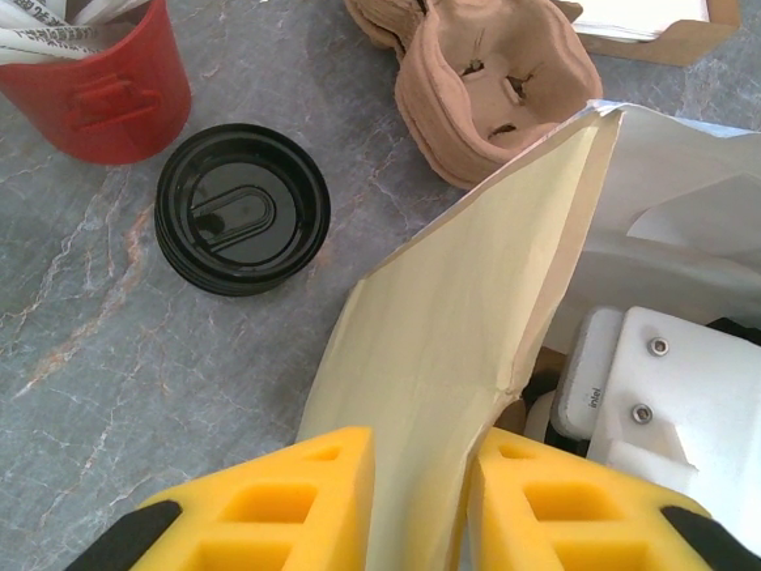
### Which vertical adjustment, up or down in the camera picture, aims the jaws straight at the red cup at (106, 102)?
Move up in the image.

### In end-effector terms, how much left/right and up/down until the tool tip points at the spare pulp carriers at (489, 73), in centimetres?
Shift 4.5cm right and 3.4cm up.

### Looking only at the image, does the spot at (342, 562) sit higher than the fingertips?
No.

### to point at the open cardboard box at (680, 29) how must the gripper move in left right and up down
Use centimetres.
You'd go 20.4cm right and 6.0cm up.

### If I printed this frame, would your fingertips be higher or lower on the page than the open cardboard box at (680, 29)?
The fingertips are lower in the frame.

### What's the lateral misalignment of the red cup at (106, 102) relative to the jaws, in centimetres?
14.8cm left, roughly.

